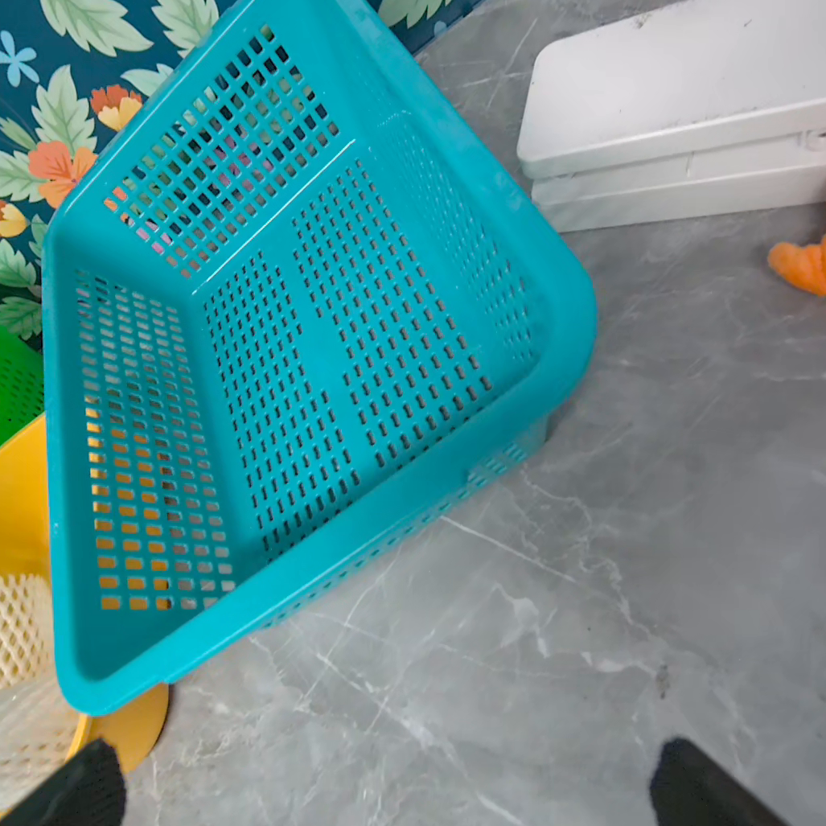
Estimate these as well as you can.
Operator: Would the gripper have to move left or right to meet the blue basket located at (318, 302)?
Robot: left
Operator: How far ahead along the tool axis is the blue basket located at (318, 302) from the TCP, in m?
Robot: 0.319
